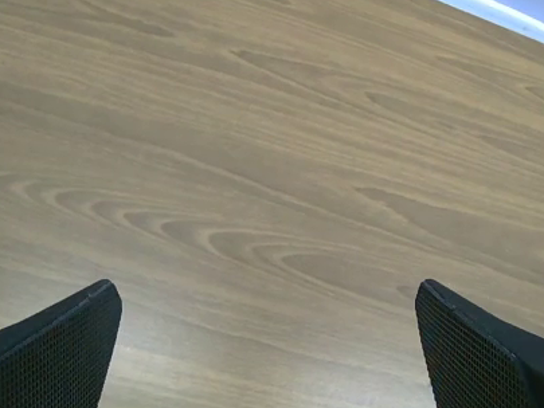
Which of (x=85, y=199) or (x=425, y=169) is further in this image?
(x=425, y=169)

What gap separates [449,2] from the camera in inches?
21.27

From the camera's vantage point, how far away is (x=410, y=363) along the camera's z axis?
0.389 meters

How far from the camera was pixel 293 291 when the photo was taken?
390mm

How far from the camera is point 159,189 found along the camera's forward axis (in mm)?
397

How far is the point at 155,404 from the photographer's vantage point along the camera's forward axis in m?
0.342

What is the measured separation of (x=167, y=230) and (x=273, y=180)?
0.304ft

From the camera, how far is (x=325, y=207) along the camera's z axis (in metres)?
0.422

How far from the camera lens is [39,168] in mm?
383

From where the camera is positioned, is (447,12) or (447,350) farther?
(447,12)

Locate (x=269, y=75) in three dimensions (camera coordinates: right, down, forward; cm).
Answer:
(-0.2, -10.9, 45.5)

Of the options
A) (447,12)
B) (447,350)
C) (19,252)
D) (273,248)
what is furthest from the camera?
(447,12)

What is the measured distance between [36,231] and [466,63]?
0.412 m

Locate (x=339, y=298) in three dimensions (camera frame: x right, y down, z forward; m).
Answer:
(0.051, 0.072, 0.396)

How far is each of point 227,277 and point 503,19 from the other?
0.404 metres

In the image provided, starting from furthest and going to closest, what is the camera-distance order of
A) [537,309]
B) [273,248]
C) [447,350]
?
[537,309], [273,248], [447,350]

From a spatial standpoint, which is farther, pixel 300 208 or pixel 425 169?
pixel 425 169

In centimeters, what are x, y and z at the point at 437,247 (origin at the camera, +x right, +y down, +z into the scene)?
(13.7, 3.6, 43.1)

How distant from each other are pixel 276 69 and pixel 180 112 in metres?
0.094

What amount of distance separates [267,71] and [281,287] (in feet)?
0.616

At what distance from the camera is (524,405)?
0.266 feet

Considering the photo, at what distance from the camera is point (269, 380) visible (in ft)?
1.190

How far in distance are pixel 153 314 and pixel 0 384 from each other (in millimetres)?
279
